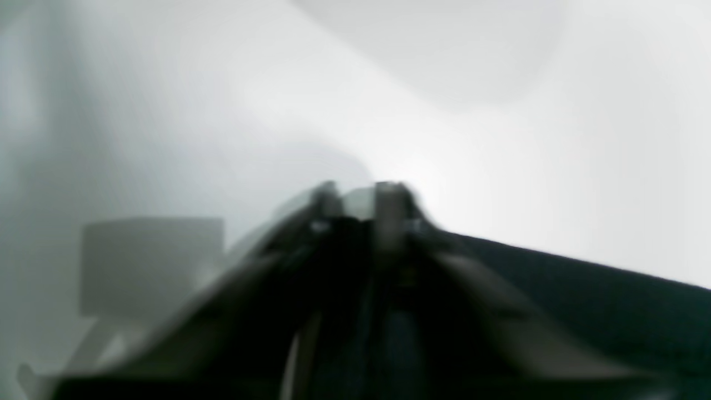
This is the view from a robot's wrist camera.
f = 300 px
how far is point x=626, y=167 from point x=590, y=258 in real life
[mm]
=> 43
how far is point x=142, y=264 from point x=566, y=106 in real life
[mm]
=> 174
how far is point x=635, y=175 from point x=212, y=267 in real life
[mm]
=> 173
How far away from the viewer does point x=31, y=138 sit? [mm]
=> 104
